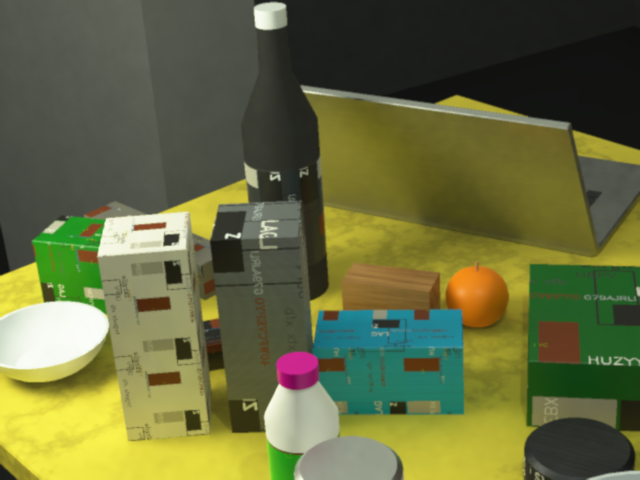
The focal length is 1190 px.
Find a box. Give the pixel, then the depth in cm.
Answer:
[156,325], 98.0 cm

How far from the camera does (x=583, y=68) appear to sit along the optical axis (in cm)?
429.5

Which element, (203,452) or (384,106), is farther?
(384,106)

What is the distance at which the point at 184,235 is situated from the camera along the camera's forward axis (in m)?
0.971

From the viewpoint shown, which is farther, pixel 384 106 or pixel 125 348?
pixel 384 106

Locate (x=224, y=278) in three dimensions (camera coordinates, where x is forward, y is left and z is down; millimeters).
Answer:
(962, 77, 31)

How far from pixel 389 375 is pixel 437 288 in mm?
157

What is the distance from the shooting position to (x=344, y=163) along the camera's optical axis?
4.353ft

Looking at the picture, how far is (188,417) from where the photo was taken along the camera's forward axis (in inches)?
40.29

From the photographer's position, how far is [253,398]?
1.015 m

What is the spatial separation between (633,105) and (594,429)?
3.162m

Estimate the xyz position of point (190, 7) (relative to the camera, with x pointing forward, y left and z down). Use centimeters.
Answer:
(201.5, 21.9, -39.2)

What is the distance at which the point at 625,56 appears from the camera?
438.2 cm

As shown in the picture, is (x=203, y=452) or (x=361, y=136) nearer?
(x=203, y=452)

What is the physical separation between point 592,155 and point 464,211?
29.0 cm

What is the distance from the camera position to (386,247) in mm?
1324

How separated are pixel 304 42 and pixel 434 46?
54.0 cm

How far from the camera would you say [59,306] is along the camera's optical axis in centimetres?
118.5
